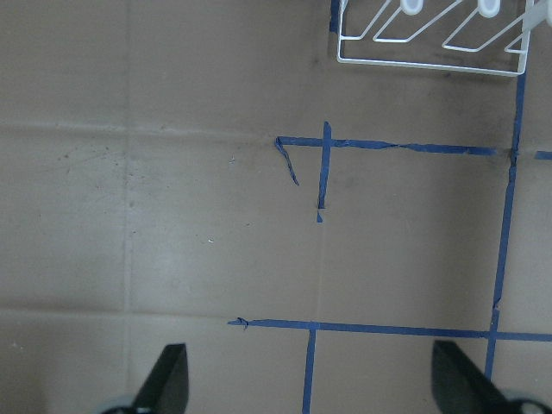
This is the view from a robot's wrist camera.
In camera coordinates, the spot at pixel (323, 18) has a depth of 49.1 cm.
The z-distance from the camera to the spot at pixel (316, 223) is 51.8 cm.
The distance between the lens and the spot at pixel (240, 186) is 51.3 cm.
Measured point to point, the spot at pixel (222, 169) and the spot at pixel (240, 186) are 3.2 cm apart.
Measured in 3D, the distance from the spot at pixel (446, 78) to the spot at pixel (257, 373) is 45.3 cm.
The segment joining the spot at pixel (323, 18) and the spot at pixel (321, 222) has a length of 25.2 cm.
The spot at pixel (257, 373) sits 53.9 cm from the camera.
